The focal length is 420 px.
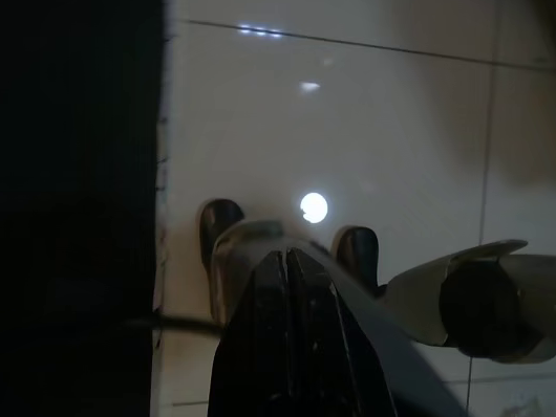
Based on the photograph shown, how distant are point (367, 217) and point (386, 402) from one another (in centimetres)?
66.1

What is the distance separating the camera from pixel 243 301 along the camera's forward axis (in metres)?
0.083

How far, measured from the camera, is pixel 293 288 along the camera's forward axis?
0.284 ft

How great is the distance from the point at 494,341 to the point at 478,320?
18 millimetres

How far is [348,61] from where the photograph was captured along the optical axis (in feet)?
2.277

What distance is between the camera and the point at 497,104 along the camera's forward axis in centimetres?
79.5

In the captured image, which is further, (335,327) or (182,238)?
(182,238)

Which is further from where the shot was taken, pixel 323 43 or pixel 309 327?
pixel 323 43

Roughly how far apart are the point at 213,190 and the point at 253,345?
57.1cm

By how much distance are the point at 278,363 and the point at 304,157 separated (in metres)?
0.618

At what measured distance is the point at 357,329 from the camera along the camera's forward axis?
7.6cm

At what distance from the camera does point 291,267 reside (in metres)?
0.094

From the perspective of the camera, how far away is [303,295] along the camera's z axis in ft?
0.269

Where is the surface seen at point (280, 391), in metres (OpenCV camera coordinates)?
(0.000, 0.028, 0.064)

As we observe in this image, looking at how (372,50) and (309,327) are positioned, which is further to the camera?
(372,50)

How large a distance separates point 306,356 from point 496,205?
0.833m

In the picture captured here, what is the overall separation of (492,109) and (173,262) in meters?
0.634

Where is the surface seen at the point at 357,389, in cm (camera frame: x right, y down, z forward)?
(1.2, 2.8, 6.5)

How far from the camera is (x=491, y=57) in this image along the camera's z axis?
78.5cm

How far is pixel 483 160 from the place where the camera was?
2.573ft

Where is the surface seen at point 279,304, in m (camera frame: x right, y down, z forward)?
(0.000, 0.019, 0.082)
